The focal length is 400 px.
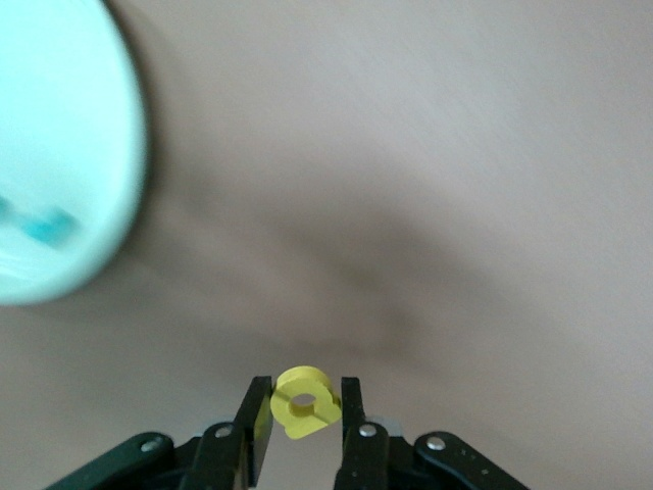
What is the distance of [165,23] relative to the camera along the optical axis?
0.195m

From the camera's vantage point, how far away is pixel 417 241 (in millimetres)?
205

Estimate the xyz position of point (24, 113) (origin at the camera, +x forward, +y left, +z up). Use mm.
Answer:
(215, 167, 74)

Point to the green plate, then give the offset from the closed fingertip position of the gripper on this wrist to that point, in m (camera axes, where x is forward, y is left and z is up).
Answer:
(61, 153), offset (0.052, 0.138, 0.115)

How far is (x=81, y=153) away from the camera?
0.704 ft

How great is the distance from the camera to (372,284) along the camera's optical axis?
214 millimetres

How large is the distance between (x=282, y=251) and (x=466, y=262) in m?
0.098

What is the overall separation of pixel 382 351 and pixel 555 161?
0.431 feet

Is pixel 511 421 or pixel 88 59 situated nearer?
pixel 88 59

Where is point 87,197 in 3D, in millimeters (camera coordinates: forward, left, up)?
(220, 136, 29)

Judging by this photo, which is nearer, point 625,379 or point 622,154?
point 622,154

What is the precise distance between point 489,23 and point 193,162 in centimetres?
15.9

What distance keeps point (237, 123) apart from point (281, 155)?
2.8 centimetres

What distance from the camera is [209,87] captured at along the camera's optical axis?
0.200 m

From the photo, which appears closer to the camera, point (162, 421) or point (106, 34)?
point (106, 34)

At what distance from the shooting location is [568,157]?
185 millimetres

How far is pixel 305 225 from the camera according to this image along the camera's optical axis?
0.693ft

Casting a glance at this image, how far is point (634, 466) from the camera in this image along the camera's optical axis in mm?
219
